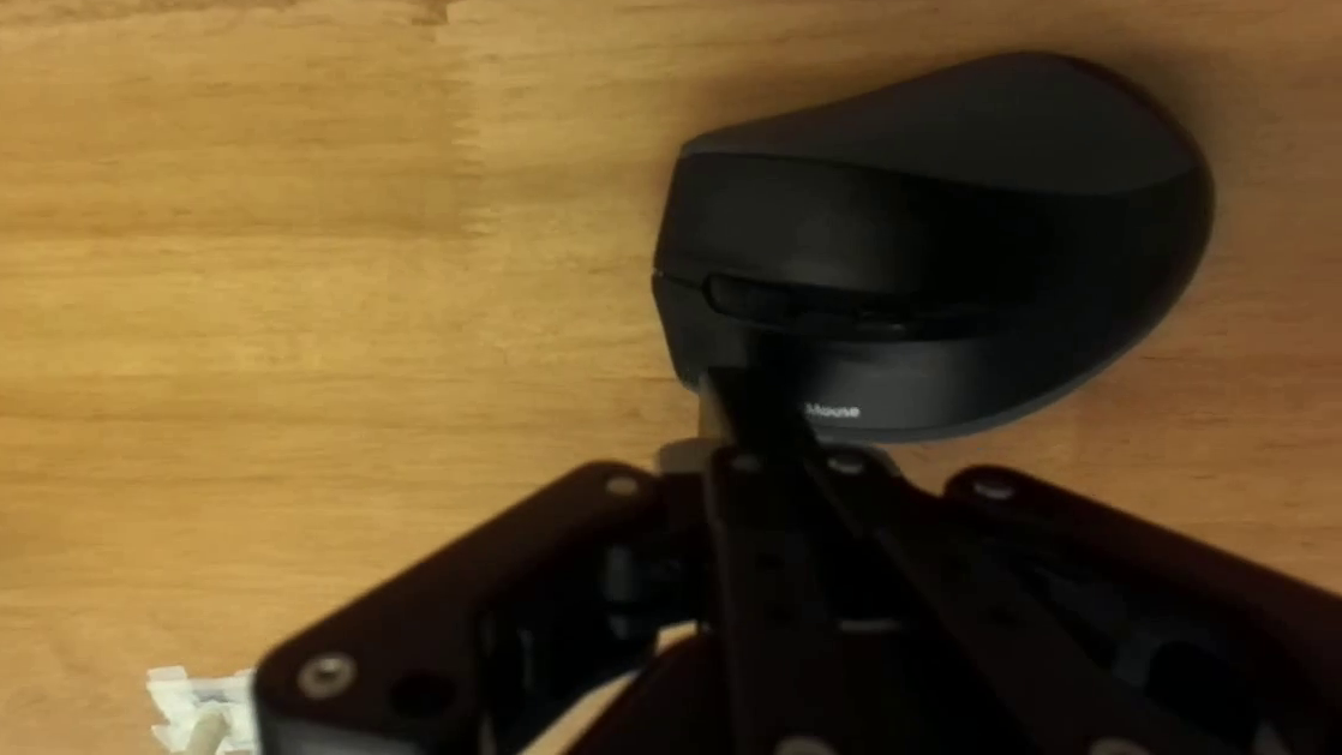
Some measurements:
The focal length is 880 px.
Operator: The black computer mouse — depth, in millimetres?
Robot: Roughly 150 mm.
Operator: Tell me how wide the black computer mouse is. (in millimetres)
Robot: Roughly 65 mm.
